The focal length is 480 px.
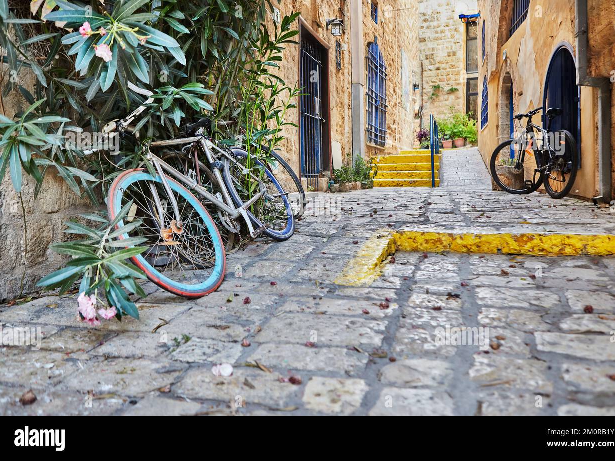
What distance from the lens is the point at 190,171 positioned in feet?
9.83

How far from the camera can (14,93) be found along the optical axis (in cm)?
238

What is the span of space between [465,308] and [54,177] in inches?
85.5

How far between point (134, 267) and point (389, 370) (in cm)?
107

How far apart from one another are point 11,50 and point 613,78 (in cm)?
464

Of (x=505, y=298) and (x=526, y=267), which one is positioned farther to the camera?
(x=526, y=267)

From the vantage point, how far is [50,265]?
2.55 metres

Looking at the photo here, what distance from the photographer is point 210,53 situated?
3.32m

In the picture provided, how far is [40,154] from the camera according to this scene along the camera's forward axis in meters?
2.08

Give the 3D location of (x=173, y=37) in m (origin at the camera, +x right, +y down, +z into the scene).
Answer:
(-0.83, -1.20, 3.01)

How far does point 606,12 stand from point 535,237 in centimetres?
241

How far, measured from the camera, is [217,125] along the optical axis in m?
3.52

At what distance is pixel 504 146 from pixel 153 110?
5532 mm

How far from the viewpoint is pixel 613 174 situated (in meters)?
4.52

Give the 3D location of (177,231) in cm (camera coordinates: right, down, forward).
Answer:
(-70, 1, 262)

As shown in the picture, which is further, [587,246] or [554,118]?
[554,118]

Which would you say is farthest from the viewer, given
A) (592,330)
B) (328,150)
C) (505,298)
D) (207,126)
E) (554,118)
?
(328,150)

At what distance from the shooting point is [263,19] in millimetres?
3554

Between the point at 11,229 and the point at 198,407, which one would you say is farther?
the point at 11,229

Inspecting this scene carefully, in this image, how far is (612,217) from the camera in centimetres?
369

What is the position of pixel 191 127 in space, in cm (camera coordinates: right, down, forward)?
(-70, -62, 291)

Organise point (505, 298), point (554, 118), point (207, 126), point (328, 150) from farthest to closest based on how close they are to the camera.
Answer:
point (328, 150), point (554, 118), point (207, 126), point (505, 298)

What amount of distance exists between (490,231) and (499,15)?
23.8 feet
